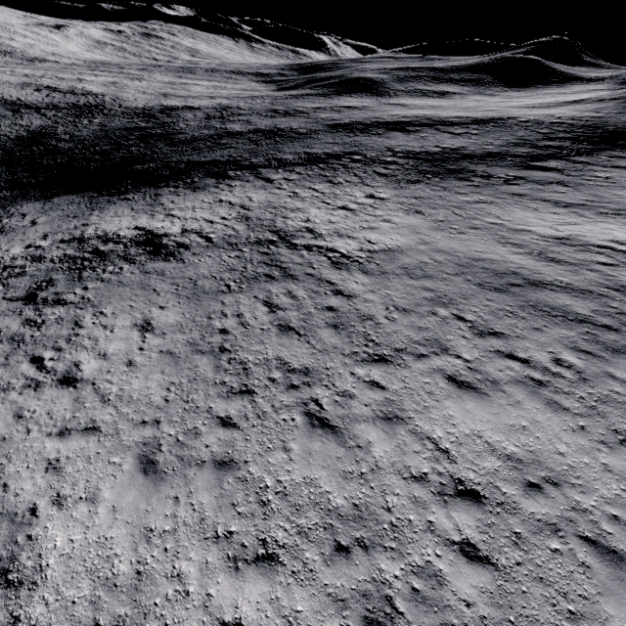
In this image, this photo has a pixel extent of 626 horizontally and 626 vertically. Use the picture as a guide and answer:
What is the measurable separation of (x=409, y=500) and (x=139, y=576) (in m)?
5.19

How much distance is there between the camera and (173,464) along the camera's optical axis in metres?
7.36

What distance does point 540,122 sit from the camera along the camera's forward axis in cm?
3641

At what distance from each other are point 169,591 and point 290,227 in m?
17.6

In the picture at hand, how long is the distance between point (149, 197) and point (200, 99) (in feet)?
203

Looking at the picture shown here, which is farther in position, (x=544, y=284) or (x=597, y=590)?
(x=544, y=284)

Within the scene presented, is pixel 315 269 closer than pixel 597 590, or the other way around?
pixel 597 590

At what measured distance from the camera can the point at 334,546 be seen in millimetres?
5781

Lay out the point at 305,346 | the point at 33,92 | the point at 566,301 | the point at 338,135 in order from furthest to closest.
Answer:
the point at 33,92 → the point at 338,135 → the point at 566,301 → the point at 305,346

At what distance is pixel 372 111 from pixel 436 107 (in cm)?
1094

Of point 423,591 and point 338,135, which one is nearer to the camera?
point 423,591

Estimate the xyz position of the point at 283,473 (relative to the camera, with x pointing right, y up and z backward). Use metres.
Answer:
(-0.66, -3.58, -6.97)

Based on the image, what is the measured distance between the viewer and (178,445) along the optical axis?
25.5 ft

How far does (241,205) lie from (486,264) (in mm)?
17927

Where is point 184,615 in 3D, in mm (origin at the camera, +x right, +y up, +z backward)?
(-2100, -4942, -5109)

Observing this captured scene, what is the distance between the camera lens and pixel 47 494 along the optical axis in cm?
696

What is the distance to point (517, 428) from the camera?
7.52 meters

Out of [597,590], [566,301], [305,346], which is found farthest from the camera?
[566,301]

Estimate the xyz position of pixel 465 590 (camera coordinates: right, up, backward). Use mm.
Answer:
(2511, -4578, -5168)

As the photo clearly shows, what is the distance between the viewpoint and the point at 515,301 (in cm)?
1179

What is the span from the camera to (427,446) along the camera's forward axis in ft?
23.9

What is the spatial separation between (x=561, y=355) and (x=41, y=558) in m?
13.5

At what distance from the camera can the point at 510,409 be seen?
314 inches
